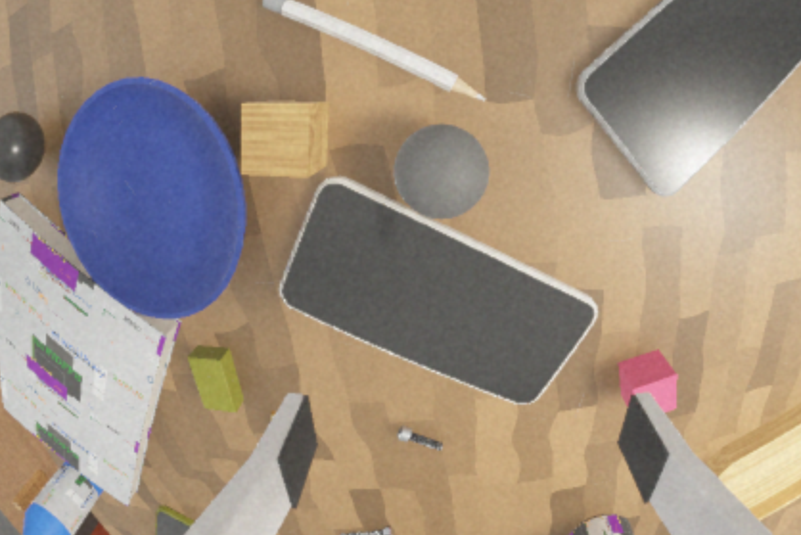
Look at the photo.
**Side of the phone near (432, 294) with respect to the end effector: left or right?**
Left, as far as I can tell.

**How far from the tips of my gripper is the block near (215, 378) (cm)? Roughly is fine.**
My estimate: 18 cm.

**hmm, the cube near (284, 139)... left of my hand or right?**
I'd say left.

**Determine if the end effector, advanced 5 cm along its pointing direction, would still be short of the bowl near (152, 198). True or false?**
True.

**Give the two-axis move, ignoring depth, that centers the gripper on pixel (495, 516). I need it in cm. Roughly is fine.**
Adjust 3 cm right and 19 cm down.

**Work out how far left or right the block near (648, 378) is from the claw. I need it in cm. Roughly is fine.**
Roughly 10 cm right for the block near (648, 378).

